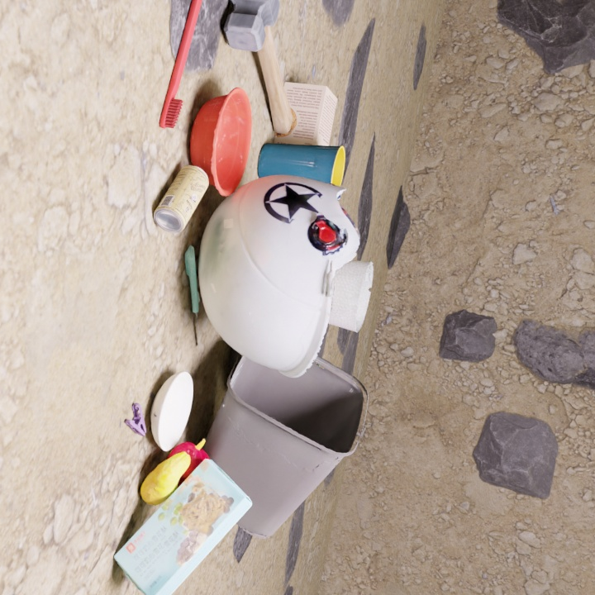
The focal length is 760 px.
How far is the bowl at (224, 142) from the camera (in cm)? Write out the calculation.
Opposite edges: (242, 88), (220, 195)
Actual size: about 13.3 cm
Size in the image = sqrt((242 - 220)^2 + (195 - 88)^2) = 109 px
Distance = focal length * actual size / size in the image = 760 * 13.3 / 109 = 92.7 cm
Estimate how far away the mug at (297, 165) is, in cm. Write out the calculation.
Opposite edges: (257, 162), (345, 166)
Actual size: about 13.6 cm
Size in the image = sqrt((345 - 257)^2 + (166 - 162)^2) = 88 px
Distance = focal length * actual size / size in the image = 760 * 13.6 / 88 = 117.5 cm
